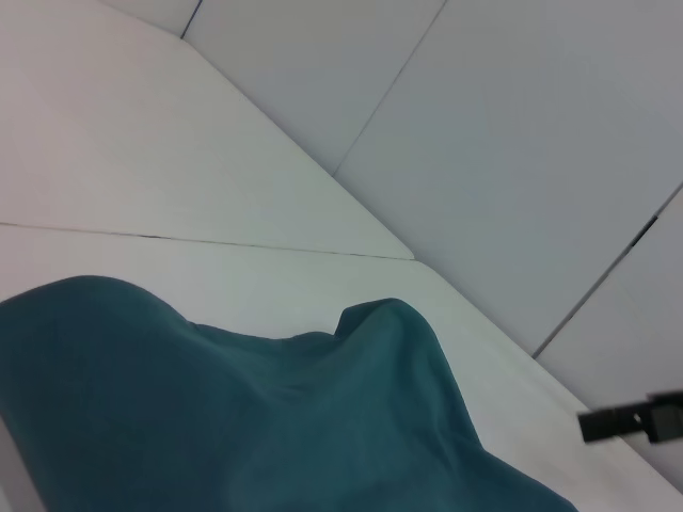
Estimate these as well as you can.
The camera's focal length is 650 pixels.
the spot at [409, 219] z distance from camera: 0.893 m
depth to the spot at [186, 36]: 1.108 m
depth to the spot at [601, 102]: 0.759 m
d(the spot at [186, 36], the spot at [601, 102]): 0.688 m
